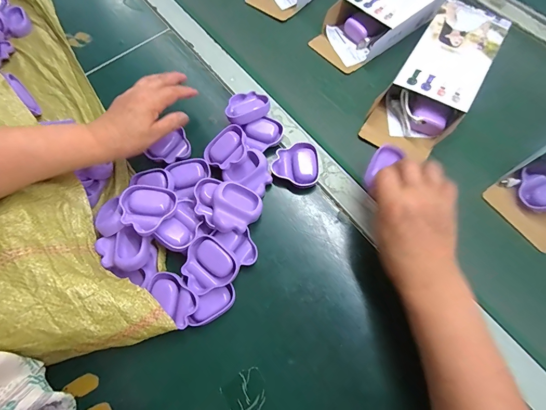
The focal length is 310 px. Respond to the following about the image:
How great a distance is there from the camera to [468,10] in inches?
17.83

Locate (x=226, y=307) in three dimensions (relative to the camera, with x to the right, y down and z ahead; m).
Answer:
(-0.054, 0.115, 0.340)

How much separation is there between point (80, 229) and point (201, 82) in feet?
0.930

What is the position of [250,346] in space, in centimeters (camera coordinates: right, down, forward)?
(-2.6, 15.6, 33.8)

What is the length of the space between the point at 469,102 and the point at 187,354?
1.481 ft

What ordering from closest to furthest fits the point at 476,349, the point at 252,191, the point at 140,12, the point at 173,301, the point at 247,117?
the point at 476,349
the point at 173,301
the point at 252,191
the point at 247,117
the point at 140,12

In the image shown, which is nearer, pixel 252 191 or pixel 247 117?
pixel 252 191

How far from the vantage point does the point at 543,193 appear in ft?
1.258

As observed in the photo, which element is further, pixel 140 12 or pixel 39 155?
pixel 140 12

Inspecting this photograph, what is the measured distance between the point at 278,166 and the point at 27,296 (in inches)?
12.02

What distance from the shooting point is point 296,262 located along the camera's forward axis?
0.371 m

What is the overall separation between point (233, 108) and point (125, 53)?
9.20 inches

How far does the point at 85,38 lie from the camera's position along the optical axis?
51.0cm

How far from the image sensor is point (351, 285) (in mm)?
363

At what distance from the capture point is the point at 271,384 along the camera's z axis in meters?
0.323

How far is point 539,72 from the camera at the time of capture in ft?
1.550

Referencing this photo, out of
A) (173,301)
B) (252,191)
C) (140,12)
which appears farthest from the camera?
(140,12)

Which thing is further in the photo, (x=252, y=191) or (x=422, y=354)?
(x=252, y=191)

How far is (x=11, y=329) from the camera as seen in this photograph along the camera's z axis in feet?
0.837

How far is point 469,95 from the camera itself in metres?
0.401

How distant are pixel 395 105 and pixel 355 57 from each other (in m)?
0.109

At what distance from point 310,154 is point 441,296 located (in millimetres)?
217

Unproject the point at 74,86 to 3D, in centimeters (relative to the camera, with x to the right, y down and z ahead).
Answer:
(-32.0, -19.0, 46.7)
